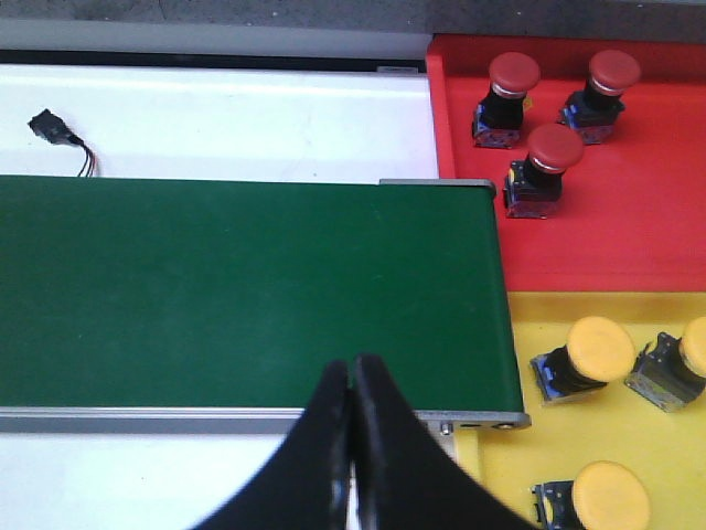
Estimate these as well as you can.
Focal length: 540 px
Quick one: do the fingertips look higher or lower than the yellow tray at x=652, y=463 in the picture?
Higher
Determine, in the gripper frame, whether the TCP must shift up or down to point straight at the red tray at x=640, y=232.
Down
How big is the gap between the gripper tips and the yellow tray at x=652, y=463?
Approximately 0.317 m
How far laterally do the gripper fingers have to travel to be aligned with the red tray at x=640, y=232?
Right by 0.223 m
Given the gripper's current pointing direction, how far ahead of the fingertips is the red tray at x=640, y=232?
Approximately 0.312 m
